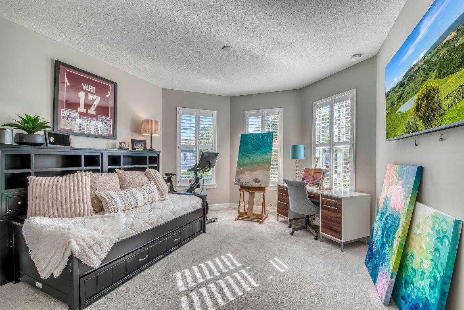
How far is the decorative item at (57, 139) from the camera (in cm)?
236.9
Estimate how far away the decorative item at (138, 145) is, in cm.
349.2
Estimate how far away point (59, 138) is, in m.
2.357
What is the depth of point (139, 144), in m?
3.482
